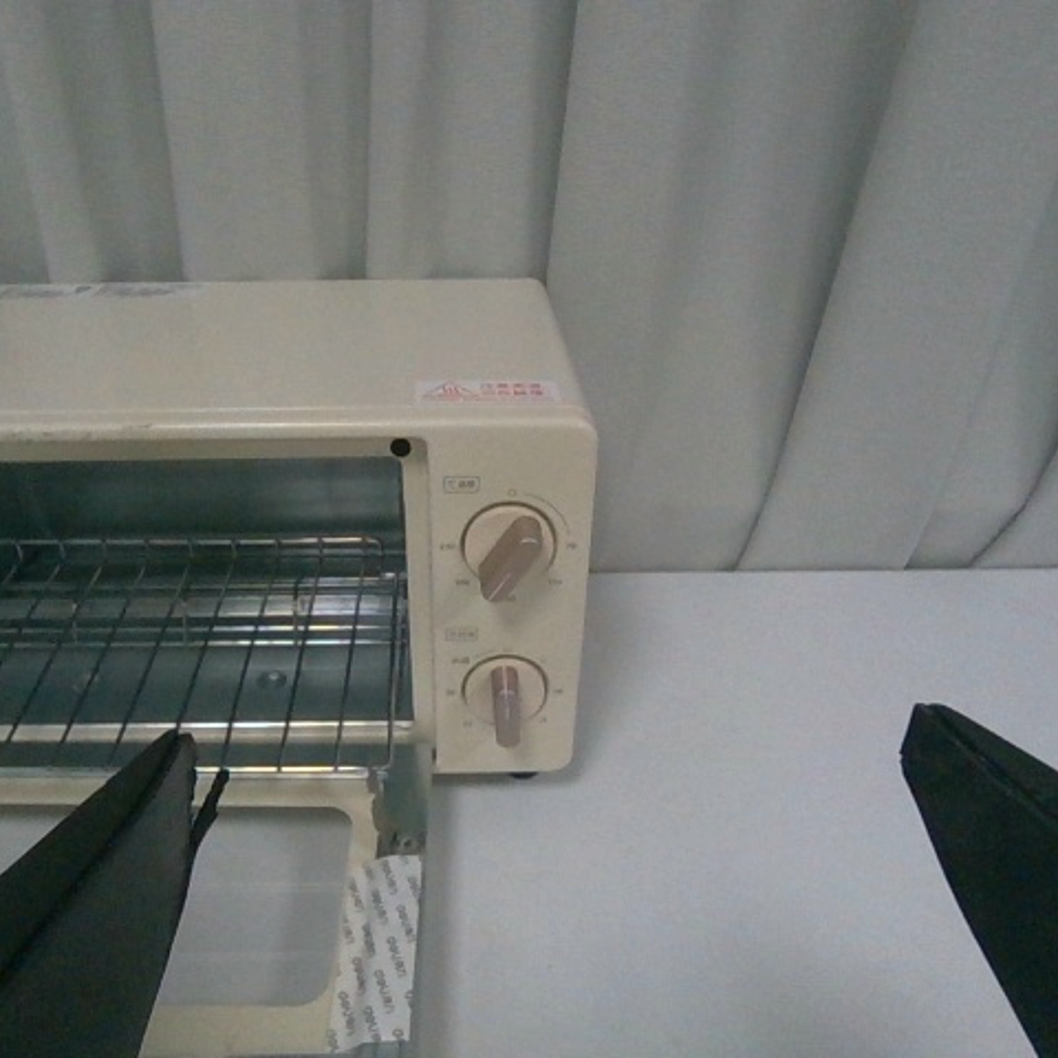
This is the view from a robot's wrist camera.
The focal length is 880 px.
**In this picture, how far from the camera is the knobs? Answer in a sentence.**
In this image, the depth of the knobs is roughly 0.333 m.

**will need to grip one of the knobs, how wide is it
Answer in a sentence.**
One of the knobs measures 0.034 m across.

